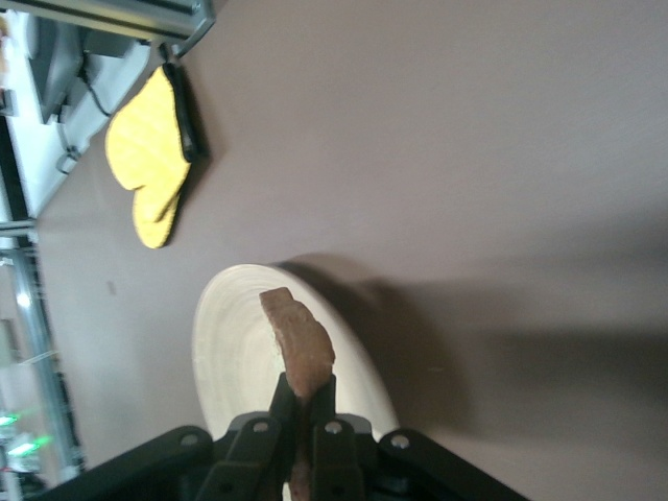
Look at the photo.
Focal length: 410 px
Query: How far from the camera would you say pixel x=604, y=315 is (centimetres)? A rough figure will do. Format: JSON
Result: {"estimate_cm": 22}
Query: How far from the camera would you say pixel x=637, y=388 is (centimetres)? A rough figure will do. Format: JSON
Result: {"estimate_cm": 22}
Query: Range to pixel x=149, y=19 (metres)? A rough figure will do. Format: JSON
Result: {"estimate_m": 0.42}
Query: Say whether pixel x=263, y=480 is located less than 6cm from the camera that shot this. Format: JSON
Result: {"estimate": false}
